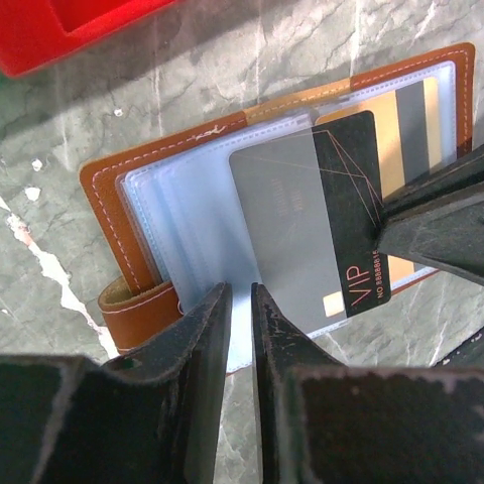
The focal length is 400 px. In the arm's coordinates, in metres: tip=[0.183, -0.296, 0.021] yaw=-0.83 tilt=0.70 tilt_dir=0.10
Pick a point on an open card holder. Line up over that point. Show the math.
Open card holder: pixel (107, 217)
Spot straight below the gripper: (252, 289)
Gap right in the picture: about -0.049 m
Gap up in the picture: about 0.034 m
Picture right, in the arm's axes = (cos(yaw), sin(yaw)) = (cos(-0.83), sin(-0.83)) = (0.675, -0.738)
Picture up, in the arm's axes = (-sin(yaw), cos(yaw)) = (0.738, 0.675)
Move = gap right * picture right + gap up * picture up = -0.049 * (0.675, -0.738) + 0.034 * (0.738, 0.675) = (-0.008, 0.059) m
Goal = tip + move = (0.183, -0.296) + (-0.008, 0.059) = (0.175, -0.237) m
Distance to move = sqrt((-0.008)^2 + 0.059^2) = 0.060 m
Lined up to begin with (within 0.02 m)? 0.060 >= 0.02, so no
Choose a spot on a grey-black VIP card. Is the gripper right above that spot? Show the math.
Grey-black VIP card: pixel (312, 217)
Spot straight below the gripper: (252, 289)
Gap right in the picture: about 0.023 m
Gap up in the picture: about 0.027 m
Picture right, in the arm's axes = (cos(yaw), sin(yaw)) = (cos(-0.83), sin(-0.83)) = (0.675, -0.738)
Picture up, in the arm's axes = (-sin(yaw), cos(yaw)) = (0.738, 0.675)
Move = gap right * picture right + gap up * picture up = 0.023 * (0.675, -0.738) + 0.027 * (0.738, 0.675) = (0.035, 0.001) m
Goal = tip + move = (0.183, -0.296) + (0.035, 0.001) = (0.218, -0.295) m
Distance to move = sqrt(0.035^2 + 0.001^2) = 0.035 m
Lined up (within 0.02 m)? 0.035 >= 0.02, so no
